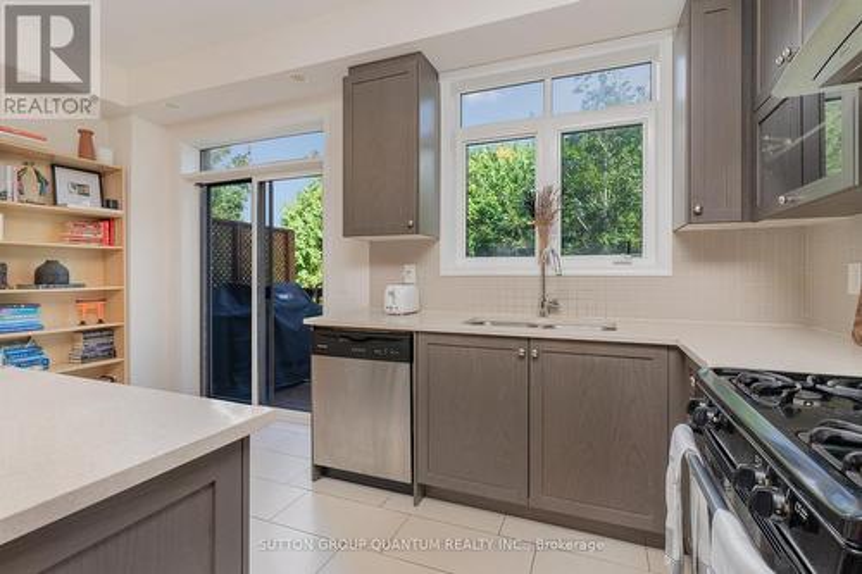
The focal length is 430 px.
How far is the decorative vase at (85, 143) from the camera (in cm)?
341.4
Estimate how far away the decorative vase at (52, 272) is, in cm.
318.0
